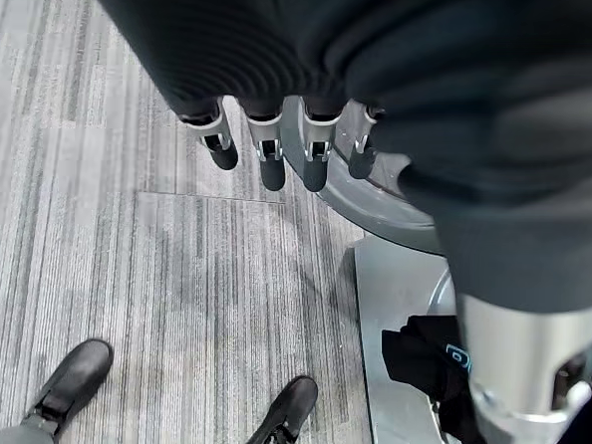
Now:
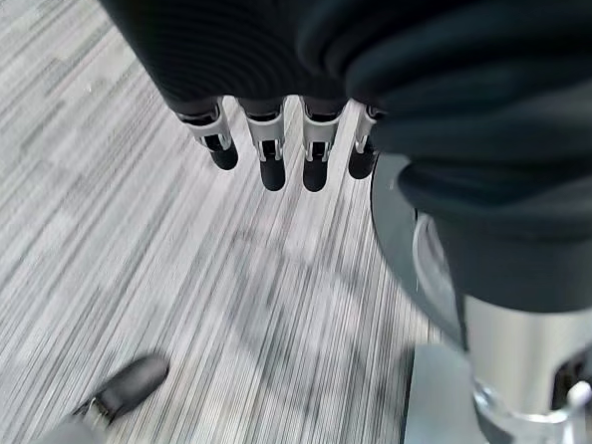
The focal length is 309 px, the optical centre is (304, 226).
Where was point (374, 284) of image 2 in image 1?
[303, 200]
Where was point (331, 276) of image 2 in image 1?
[257, 204]
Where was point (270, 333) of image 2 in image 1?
[211, 277]
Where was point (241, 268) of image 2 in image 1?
[156, 223]
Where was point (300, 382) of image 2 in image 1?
[255, 314]
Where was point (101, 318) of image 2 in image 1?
[10, 325]
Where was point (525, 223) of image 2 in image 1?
on the gripper
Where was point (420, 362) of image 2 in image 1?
[360, 257]
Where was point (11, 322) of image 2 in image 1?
out of view
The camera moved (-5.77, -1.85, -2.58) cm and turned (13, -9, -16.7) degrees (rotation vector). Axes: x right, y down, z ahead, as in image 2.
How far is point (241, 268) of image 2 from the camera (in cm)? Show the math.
Match in image 1: (156, 223)
Lens distortion: small
Corrected for the turn = (156, 223) rotated by (-13, 9, 16.7) degrees = (207, 257)
Shift in x = 207 - 241 = -34 px
Pixels from centre = 207 - 304 = -97 px
Depth = (focal length * move right - pixels from centre * move ahead) / shift = (309 * (-5.77) - (-97) * (-2.58)) / (-34) = (-1782.93 - 250.26) / (-34) = -2033.19 / (-34) = 59.8 cm
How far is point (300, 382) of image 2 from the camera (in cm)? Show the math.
Match in image 1: (255, 314)
Lens distortion: small
Corrected for the turn = (255, 314) rotated by (-13, 9, 16.7) degrees = (266, 380)
Shift in x = 266 - 300 = -34 px
Pixels from centre = 266 - 304 = -38 px
Depth = (focal length * move right - pixels from centre * move ahead) / shift = (309 * (-5.77) - (-38) * (-2.58)) / (-34) = (-1782.93 - 98.04) / (-34) = -1880.97 / (-34) = 55.3 cm
